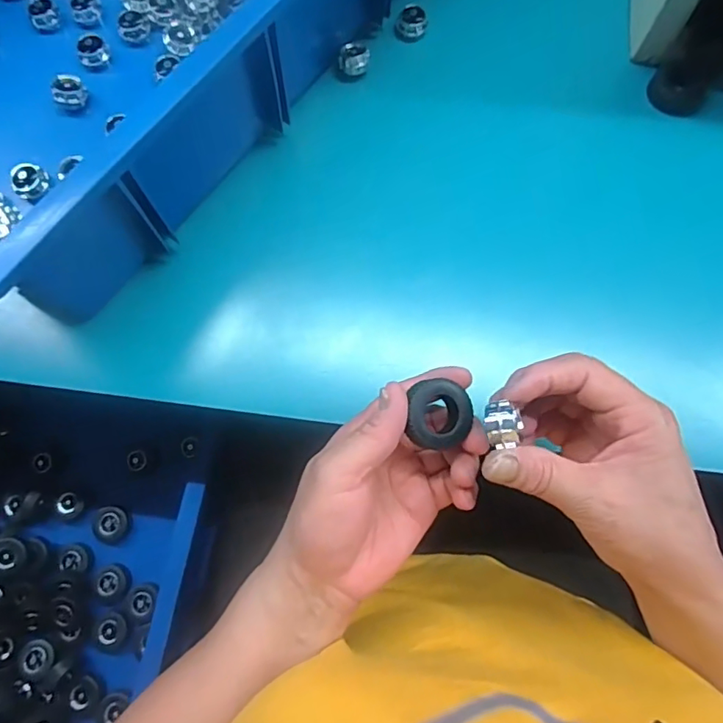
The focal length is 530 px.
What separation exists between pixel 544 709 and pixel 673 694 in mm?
67

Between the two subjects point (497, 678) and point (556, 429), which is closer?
point (497, 678)

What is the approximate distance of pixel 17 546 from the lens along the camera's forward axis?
1.725 ft

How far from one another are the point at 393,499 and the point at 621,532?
114mm

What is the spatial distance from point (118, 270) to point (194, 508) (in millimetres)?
220

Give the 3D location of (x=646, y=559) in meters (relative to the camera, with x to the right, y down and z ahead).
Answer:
(0.127, 0.089, 0.241)

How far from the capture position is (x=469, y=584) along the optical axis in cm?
37.7

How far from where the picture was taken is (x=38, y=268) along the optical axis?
0.911 feet

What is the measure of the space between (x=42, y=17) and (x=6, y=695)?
24.35 inches

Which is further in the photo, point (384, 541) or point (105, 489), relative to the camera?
point (105, 489)

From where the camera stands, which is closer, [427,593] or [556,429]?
[556,429]

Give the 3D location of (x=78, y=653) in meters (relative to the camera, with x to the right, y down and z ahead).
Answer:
(-0.287, 0.296, 0.529)

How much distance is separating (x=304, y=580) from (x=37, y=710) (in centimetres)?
44.7

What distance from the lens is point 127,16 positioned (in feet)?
1.358

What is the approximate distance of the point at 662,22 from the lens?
0.404 m

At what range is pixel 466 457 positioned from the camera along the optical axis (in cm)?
28.4

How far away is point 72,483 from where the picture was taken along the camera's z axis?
22.81 inches

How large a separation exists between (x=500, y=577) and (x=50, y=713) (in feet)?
1.533

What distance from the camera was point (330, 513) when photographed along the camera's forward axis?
261 mm

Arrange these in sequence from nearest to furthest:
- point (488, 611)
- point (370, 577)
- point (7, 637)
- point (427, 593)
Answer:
1. point (370, 577)
2. point (488, 611)
3. point (427, 593)
4. point (7, 637)

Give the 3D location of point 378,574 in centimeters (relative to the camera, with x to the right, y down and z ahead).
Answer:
(0.9, 11.3, 28.1)

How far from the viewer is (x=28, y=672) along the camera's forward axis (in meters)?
0.513

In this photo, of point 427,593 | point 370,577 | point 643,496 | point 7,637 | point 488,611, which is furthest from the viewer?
point 7,637
